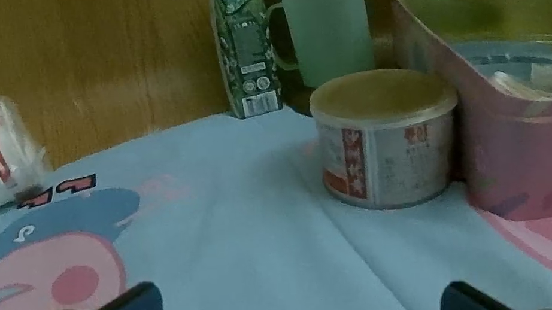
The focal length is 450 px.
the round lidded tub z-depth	21.5 cm
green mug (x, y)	<327, 32>
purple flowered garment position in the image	Not found
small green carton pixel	<246, 46>
